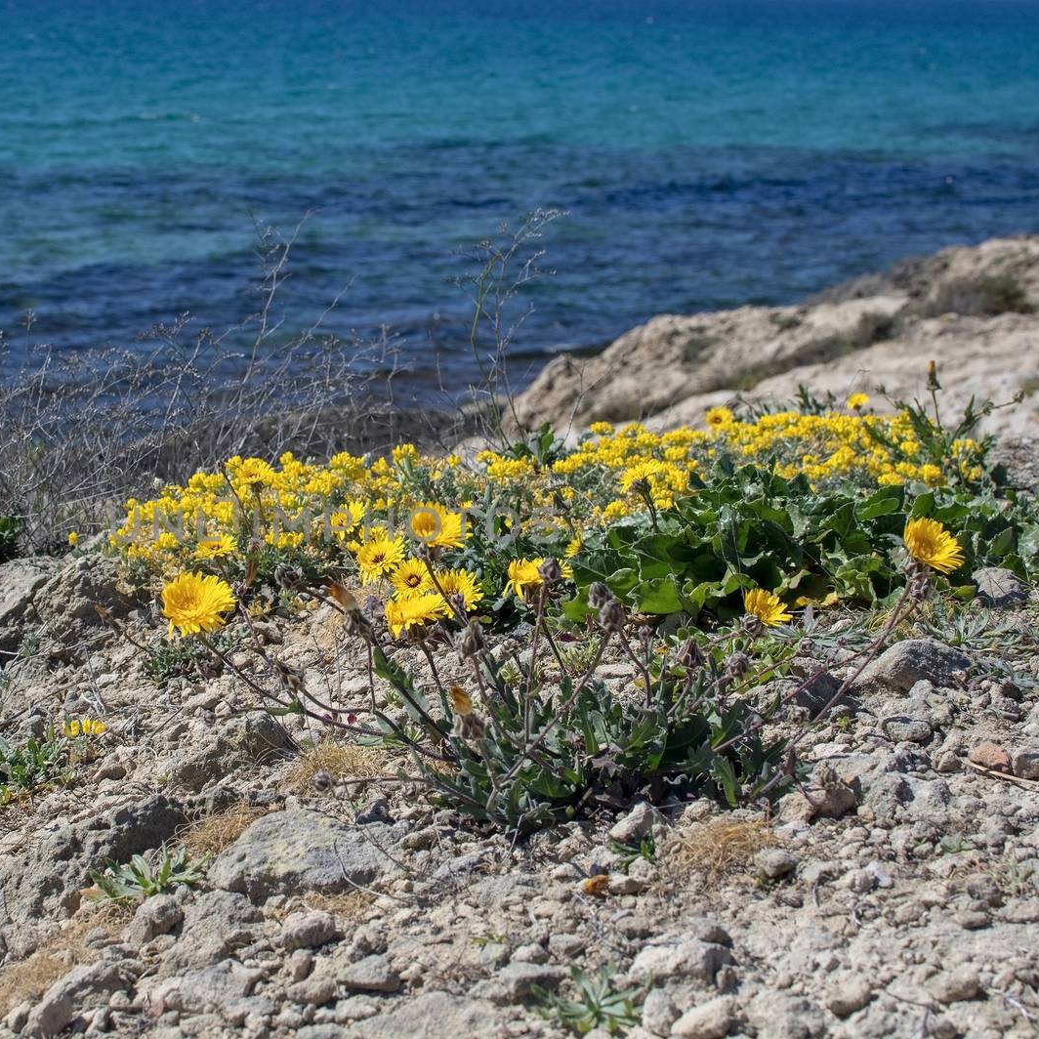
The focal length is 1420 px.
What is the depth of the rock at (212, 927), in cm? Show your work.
Edges: (161, 971), (259, 909)
Actual span ≈ 24.5 cm
Apparent span = √((259 - 161)² + (971 - 909)²) = 116 px
Depth = focal length × actual span / apparent span = 1420 × 24.5 / 116 = 299.9 cm
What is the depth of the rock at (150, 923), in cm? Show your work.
Edges: (124, 935), (183, 909)
Actual span ≈ 13.8 cm
Apparent span = √((183 - 124)² + (935 - 909)²) = 64 px
Depth = focal length × actual span / apparent span = 1420 × 13.8 / 64 = 306.2 cm
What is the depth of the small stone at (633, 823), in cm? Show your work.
Edges: (611, 842), (652, 805)
Actual span ≈ 12.0 cm
Apparent span = √((652 - 611)² + (842 - 805)²) = 55 px
Depth = focal length × actual span / apparent span = 1420 × 12.0 / 55 = 309.8 cm
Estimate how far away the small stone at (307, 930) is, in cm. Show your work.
Edges: (280, 940), (339, 932)
Actual span ≈ 12.3 cm
Apparent span = √((339 - 280)² + (940 - 932)²) = 60 px
Depth = focal length × actual span / apparent span = 1420 × 12.3 / 60 = 291.1 cm
